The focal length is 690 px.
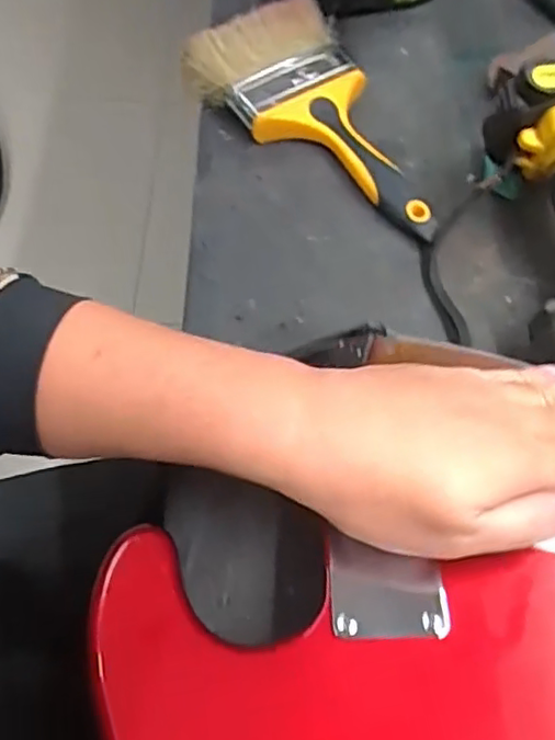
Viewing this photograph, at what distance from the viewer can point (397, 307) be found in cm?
44.4

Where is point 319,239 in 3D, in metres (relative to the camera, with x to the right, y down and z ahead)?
(0.029, -0.088, 0.474)

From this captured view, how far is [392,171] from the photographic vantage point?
1.603 ft

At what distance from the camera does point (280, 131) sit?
51.0 centimetres

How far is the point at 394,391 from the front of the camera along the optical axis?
0.309m

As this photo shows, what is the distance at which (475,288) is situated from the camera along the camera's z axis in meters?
0.453

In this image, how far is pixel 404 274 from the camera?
45.8cm

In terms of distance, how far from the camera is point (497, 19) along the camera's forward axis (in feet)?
1.945

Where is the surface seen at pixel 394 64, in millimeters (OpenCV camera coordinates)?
(95, -247, 572)

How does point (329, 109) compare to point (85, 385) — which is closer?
point (85, 385)

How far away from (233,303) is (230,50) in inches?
8.04

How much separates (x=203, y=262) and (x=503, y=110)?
212 mm

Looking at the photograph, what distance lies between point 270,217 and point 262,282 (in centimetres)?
5.8

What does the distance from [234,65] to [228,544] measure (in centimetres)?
35.2

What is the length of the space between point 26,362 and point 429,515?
0.203 meters

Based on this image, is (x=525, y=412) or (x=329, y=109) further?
(x=329, y=109)

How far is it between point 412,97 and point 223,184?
6.82 inches

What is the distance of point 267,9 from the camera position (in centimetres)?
54.2

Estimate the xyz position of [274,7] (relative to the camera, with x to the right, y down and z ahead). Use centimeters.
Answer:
(-0.2, -27.5, 54.3)

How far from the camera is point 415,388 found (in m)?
0.313
